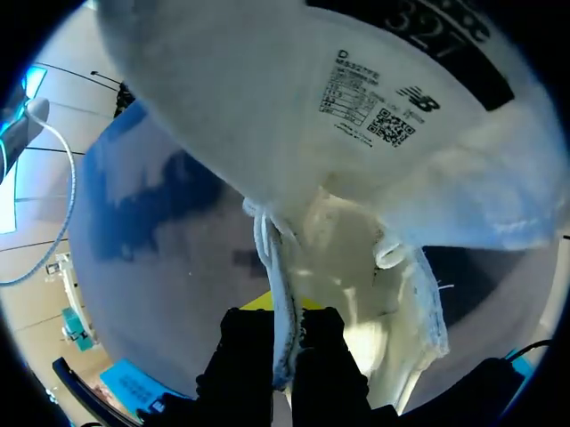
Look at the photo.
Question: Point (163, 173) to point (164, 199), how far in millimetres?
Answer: about 34 millimetres

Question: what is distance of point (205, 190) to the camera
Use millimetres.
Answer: about 186 millimetres

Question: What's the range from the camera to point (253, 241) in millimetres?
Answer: about 177 millimetres

